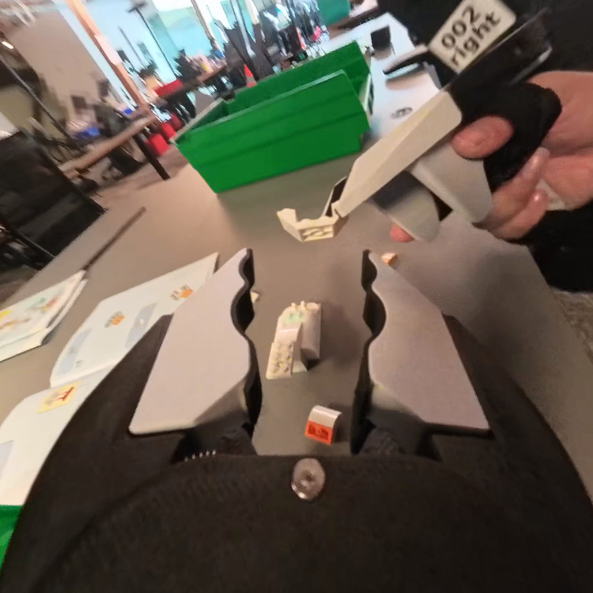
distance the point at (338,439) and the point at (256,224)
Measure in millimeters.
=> 286 millimetres
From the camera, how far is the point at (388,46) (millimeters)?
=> 1098 millimetres
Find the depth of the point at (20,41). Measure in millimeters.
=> 4732 millimetres
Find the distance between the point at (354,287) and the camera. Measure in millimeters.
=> 235 millimetres
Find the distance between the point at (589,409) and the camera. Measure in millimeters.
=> 128 millimetres
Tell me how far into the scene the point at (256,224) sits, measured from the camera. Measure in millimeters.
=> 378 millimetres
